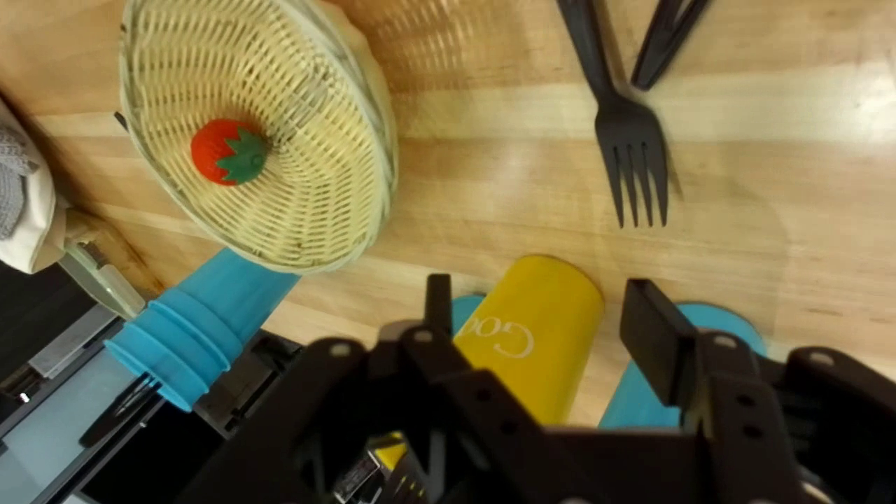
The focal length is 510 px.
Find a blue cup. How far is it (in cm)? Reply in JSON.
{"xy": [182, 341], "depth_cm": 34.6}
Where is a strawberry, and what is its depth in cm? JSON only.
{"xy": [228, 149], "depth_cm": 31.6}
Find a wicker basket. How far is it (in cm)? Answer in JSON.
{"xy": [260, 61], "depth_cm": 29.4}
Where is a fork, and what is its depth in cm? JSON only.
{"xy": [626, 124], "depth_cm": 20.3}
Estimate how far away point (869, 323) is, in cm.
21.3
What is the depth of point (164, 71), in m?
0.299
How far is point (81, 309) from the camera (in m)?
1.067
